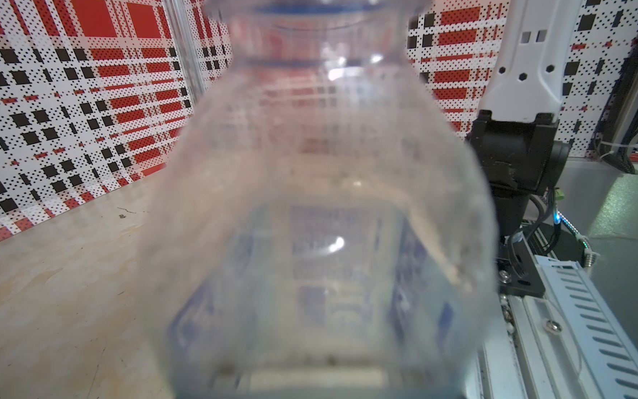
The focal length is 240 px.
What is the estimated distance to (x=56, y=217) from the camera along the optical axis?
1.582ft

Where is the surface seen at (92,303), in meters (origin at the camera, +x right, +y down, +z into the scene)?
(-0.268, 0.114, 0.291)

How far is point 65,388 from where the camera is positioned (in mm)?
212

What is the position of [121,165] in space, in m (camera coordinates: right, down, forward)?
(-0.511, -0.084, 0.628)

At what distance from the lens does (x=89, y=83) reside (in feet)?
1.790

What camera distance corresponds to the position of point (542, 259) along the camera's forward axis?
280mm

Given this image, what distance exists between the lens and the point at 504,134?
0.764ft

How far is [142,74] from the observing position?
25.07 inches

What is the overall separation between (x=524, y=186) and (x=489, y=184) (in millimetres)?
34

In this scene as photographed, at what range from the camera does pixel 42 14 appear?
0.462m

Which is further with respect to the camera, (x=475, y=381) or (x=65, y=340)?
(x=65, y=340)

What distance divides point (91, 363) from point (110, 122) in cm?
57.1

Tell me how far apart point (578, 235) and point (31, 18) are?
942 millimetres

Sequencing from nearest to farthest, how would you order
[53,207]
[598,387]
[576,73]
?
[598,387] → [576,73] → [53,207]

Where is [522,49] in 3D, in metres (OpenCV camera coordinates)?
(0.175, -0.121, 0.206)

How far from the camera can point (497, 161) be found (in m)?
0.241

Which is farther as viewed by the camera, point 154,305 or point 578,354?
point 154,305

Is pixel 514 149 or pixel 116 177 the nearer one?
pixel 514 149

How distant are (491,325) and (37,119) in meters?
0.809

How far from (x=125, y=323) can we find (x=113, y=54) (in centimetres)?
61.6

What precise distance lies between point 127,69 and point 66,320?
57.9cm

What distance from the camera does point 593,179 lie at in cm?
42.0

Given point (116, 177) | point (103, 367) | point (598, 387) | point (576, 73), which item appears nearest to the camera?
point (598, 387)
